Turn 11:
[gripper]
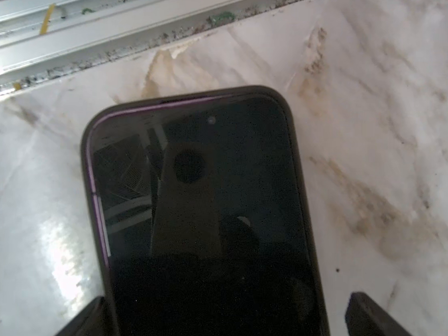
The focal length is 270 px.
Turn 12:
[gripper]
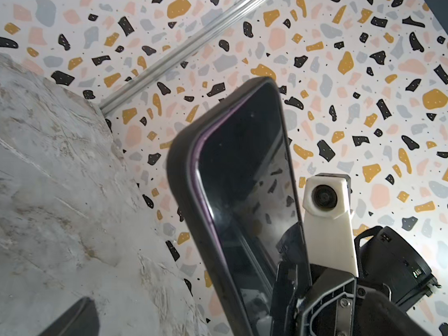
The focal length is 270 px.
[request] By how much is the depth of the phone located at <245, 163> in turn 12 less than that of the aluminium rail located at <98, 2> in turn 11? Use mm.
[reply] 42 millimeters
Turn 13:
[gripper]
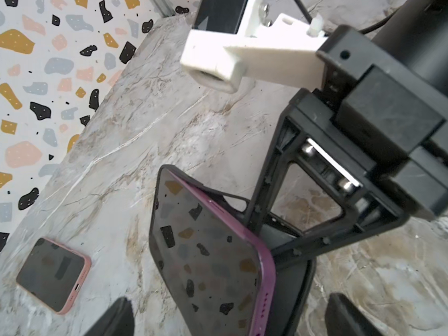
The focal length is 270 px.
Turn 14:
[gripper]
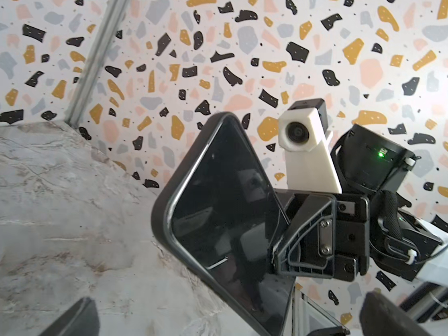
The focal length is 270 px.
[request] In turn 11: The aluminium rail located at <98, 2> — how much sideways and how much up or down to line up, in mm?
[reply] left: 69 millimeters, up: 93 millimeters
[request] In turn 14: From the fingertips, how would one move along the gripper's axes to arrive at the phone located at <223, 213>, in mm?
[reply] left: 1 millimeter, up: 1 millimeter, forward: 53 millimeters
